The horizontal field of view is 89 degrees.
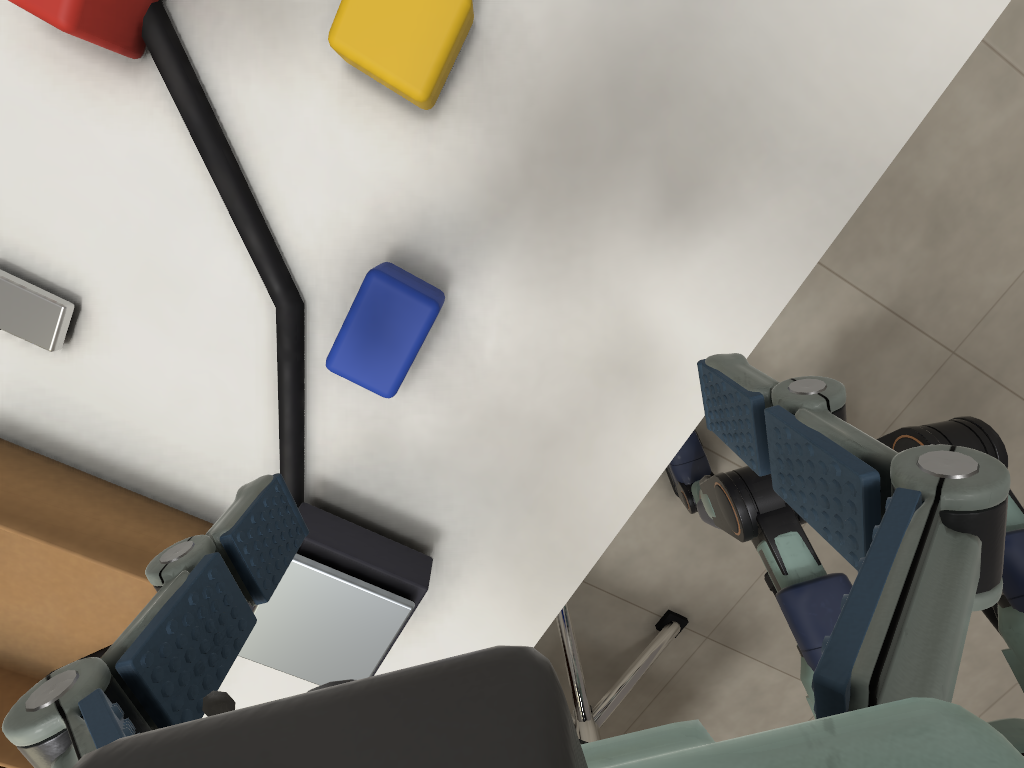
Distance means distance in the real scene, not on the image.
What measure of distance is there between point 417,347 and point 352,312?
3.6 cm

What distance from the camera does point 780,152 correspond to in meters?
0.28

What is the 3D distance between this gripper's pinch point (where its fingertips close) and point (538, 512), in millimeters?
188

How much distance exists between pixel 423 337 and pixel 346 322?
3.9 centimetres

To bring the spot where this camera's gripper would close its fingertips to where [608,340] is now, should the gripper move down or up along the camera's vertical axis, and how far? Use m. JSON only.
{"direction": "up", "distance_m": 0.047}

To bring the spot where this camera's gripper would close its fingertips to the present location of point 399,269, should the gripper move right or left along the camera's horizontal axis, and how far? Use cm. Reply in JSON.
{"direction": "left", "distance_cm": 5.5}

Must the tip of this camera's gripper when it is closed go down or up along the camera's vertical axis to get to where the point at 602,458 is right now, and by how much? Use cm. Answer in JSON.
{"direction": "down", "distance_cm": 2.7}

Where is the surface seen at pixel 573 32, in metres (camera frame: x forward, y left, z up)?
(0.255, -0.030, 0.173)

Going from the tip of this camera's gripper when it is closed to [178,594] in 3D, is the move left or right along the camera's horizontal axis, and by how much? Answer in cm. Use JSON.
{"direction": "left", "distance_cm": 7.1}

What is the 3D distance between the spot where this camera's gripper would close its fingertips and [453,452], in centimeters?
16.2

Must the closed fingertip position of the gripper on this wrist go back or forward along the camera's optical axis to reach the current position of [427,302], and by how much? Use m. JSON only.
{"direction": "forward", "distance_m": 0.086}

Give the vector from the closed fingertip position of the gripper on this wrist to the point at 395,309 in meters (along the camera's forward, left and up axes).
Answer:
(0.086, 0.052, 0.058)

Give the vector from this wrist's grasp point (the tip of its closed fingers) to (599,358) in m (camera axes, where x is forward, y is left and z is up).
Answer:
(0.141, -0.058, 0.037)

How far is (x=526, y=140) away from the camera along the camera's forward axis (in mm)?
270

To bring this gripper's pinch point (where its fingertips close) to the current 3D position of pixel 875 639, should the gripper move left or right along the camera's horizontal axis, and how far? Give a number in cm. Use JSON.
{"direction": "right", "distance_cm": 5.2}

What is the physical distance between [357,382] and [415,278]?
0.06 metres

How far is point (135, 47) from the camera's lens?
0.24 metres

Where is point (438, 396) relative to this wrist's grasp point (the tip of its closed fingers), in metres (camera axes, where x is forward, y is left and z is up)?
(0.145, 0.039, 0.014)

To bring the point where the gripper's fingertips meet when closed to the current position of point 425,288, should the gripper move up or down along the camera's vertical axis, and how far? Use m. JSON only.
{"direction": "up", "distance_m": 0.072}

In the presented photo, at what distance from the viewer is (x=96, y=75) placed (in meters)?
0.25
